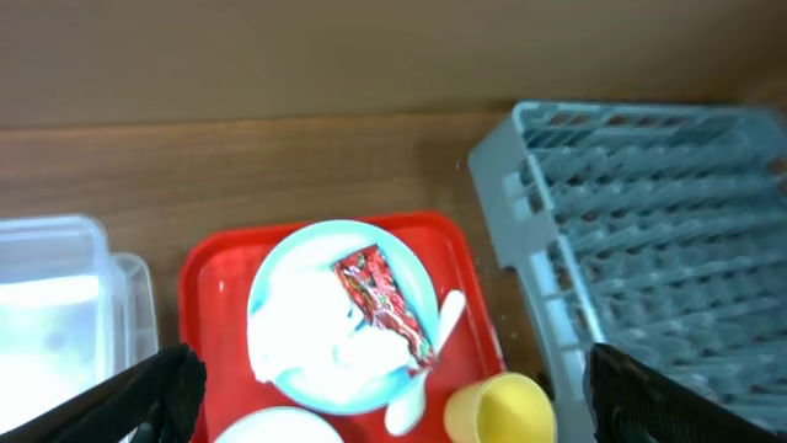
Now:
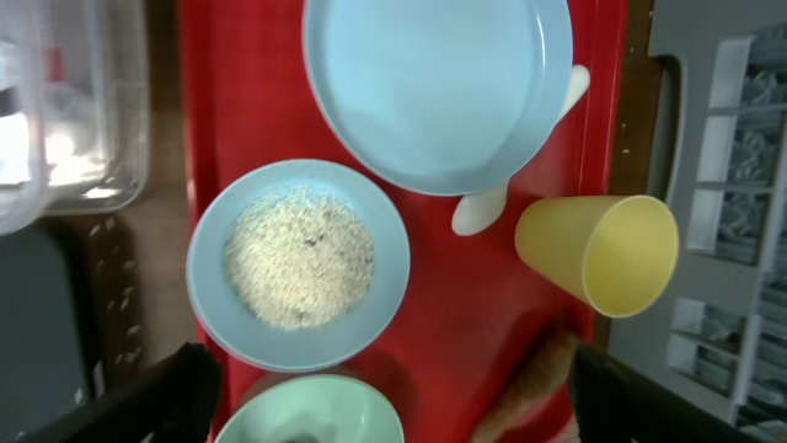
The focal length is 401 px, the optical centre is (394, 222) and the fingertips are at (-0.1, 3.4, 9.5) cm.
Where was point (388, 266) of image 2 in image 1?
out of view
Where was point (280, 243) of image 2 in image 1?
out of view
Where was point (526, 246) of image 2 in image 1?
[451, 431]
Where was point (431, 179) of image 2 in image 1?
[360, 398]
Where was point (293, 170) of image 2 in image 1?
[254, 422]
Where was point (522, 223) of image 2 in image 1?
[446, 411]
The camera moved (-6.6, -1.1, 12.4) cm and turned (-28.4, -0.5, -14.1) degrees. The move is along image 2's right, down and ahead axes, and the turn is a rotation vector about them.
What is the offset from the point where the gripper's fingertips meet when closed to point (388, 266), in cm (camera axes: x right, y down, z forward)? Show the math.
In image 1: out of view, so can't triangulate
Estimated depth ≈ 25.7 cm
Right of the camera = (x − centre x) × depth / focal length = (388 − 394) × 25.7 / 401 = -0.4 cm
Down from the camera = (y − centre y) × depth / focal length = (266 − 222) × 25.7 / 401 = 2.8 cm
From the fingertips = (right, down, depth) − fingertips = (-0.4, 2.8, 25.7) − (-0.1, 3.4, 9.5) = (-0.3, -0.6, 16.2) cm
Between the fingers? no
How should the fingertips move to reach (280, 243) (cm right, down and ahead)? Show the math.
In image 1: out of view, so can't triangulate
Estimated depth ≈ 24.9 cm
Right of the camera = (x − centre x) × depth / focal length = (280 − 394) × 24.9 / 401 = -7.1 cm
Down from the camera = (y − centre y) × depth / focal length = (243 − 222) × 24.9 / 401 = 1.3 cm
From the fingertips = (right, down, depth) − fingertips = (-7.1, 1.3, 24.9) − (-0.1, 3.4, 9.5) = (-7.0, -2.1, 15.4) cm
Between the fingers? no
